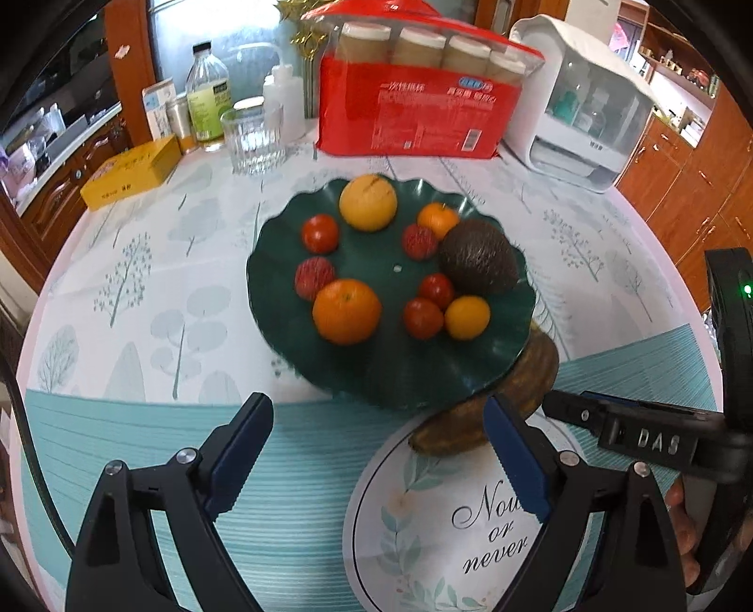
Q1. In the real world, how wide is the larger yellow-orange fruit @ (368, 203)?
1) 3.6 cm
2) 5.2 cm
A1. 2

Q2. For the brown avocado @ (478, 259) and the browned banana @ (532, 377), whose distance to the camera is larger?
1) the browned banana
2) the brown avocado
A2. 2

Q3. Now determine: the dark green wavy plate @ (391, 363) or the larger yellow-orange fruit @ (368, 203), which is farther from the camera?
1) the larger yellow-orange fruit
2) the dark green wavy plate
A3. 1

